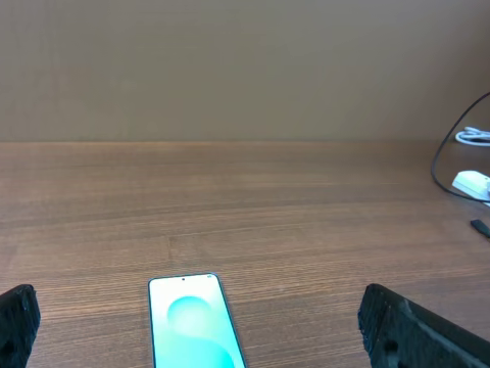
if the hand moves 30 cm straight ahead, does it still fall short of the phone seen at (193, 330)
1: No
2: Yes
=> 1
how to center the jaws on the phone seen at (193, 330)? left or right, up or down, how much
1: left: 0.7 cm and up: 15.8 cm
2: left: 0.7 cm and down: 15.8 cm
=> 2
